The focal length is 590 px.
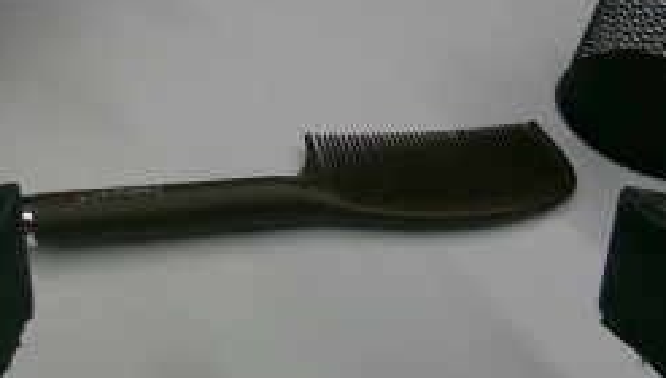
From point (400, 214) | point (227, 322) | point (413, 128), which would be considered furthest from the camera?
point (413, 128)

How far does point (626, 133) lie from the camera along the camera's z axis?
0.252m

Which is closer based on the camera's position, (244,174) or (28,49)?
(244,174)

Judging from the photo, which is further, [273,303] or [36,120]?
[36,120]

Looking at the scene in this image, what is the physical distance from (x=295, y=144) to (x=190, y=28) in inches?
4.08

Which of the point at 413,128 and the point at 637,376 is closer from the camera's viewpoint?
the point at 637,376

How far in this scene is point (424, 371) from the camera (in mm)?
191

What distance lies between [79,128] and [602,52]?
224mm

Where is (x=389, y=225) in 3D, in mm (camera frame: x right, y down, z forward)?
(20, 13, 222)

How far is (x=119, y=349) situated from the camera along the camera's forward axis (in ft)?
0.604

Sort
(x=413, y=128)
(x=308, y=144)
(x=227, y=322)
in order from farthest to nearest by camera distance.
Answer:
(x=413, y=128), (x=308, y=144), (x=227, y=322)

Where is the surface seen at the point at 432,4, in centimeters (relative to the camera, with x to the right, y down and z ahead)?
(5.5, -10.5, 33.6)

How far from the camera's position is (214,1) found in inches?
12.73

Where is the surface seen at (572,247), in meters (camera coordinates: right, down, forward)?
(0.088, 0.021, 0.229)

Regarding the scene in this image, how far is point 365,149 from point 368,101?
0.037 metres

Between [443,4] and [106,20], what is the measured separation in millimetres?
188

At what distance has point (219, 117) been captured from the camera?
26.0cm

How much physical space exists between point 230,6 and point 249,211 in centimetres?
15.8

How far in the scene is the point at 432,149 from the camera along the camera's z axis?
0.250m

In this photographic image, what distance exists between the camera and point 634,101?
0.244 meters

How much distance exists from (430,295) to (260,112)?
11.2 cm

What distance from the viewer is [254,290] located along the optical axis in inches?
8.01

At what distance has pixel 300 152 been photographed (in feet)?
0.820
